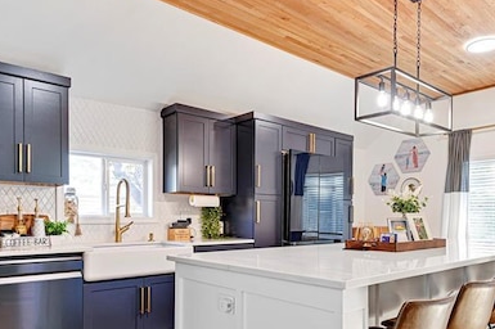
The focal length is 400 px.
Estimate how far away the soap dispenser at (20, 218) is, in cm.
330.8
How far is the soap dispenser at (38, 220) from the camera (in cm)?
330.9
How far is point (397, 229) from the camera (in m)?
2.838
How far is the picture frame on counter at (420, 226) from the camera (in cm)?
289.4
